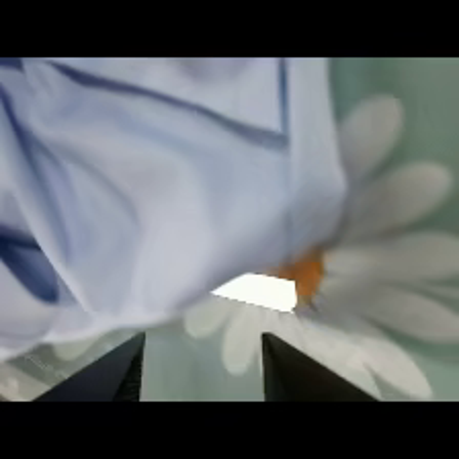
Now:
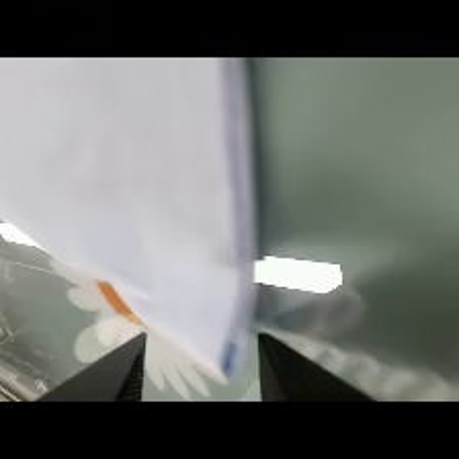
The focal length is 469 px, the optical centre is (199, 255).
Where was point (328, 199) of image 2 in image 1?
out of view
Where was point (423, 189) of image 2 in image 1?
out of view
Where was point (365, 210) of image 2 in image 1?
out of view
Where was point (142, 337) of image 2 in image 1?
on the gripper
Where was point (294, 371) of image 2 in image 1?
on the gripper
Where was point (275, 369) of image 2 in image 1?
on the gripper
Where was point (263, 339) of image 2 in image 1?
on the gripper
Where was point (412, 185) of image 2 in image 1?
out of view
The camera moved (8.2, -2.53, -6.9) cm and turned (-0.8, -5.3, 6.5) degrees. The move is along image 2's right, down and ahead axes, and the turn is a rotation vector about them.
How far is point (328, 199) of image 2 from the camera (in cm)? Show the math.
Same point in image 1: out of view, so can't triangulate
Depth by eye ≈ 12.3 cm
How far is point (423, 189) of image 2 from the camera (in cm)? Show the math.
Same point in image 1: out of view, so can't triangulate
Depth by eye ≈ 10.6 cm
